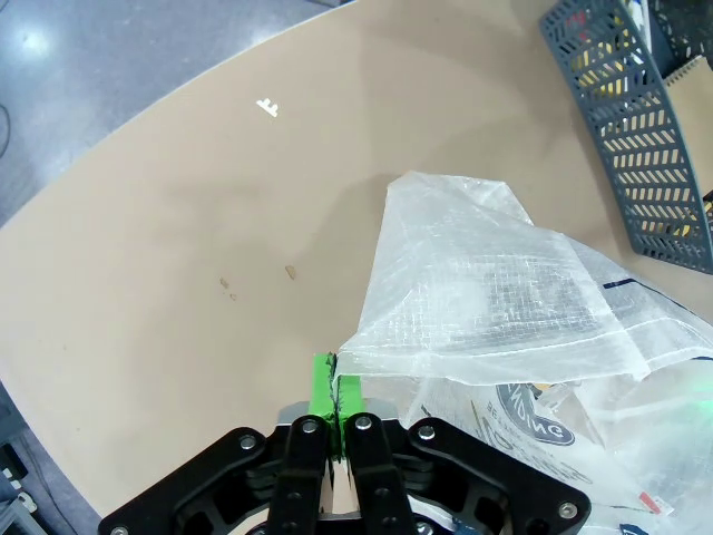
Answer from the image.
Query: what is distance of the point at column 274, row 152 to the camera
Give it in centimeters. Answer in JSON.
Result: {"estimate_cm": 31.9}
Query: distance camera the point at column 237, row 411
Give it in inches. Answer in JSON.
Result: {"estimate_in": 13.8}
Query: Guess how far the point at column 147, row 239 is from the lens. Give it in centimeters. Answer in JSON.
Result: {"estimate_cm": 32.0}
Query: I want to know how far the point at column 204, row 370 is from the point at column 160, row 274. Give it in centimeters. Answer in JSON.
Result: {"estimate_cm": 9.5}
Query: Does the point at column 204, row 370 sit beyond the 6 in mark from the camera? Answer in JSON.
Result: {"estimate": true}
